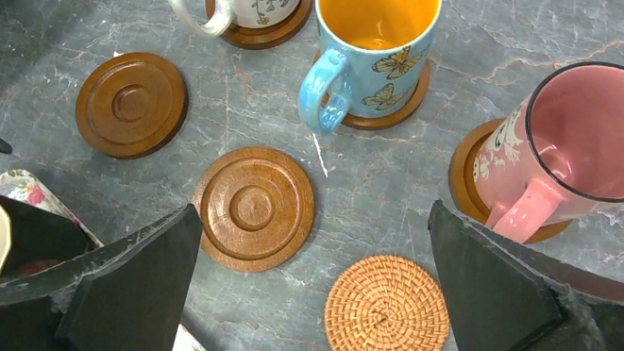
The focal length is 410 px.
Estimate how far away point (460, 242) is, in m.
0.118
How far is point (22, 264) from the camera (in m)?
0.267
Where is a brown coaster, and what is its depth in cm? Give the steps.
Location: (132, 97)
Edge pixels: (107, 153), (156, 56)
Apparent size = sqrt((156 - 107)^2 + (153 - 56)^2) = 109 px
Actual size: about 10.7 cm
Distance = focal length * actual size / apparent size = 410 * 10.7 / 109 = 40.2 cm
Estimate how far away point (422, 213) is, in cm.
35.3
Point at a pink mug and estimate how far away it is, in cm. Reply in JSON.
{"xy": [591, 154], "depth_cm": 29.0}
